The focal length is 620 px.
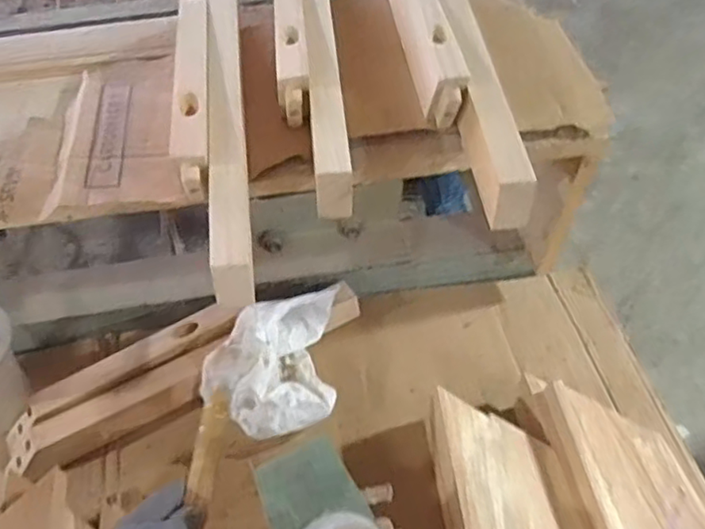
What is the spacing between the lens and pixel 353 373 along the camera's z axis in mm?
754

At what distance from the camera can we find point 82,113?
25.16 inches

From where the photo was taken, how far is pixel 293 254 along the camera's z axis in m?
0.809

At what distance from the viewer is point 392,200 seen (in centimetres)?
83.2

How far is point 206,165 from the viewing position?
1.697 feet

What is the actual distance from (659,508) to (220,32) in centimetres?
62.7

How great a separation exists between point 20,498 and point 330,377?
0.359 m

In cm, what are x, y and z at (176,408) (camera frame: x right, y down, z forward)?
(-20.1, 16.5, 68.8)

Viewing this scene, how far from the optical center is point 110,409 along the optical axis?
26.31 inches

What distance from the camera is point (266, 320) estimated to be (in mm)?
698

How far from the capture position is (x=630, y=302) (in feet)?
5.778

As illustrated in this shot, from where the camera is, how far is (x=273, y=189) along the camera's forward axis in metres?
0.622

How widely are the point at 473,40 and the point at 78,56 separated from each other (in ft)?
1.477

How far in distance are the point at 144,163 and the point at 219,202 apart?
13.8 centimetres

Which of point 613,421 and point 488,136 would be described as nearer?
point 488,136

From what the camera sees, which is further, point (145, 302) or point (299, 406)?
point (145, 302)

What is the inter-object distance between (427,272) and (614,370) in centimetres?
25.0

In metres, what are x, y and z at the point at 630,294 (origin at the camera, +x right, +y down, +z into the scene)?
(0.756, 0.087, 1.775)

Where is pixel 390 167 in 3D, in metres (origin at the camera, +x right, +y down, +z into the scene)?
(0.036, -0.093, 0.627)

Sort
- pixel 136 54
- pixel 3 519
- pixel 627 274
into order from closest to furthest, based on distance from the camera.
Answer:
pixel 3 519 → pixel 136 54 → pixel 627 274

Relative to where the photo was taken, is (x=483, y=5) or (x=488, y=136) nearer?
(x=488, y=136)

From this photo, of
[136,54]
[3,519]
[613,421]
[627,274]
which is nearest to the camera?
[3,519]

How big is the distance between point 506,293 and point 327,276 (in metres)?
0.235
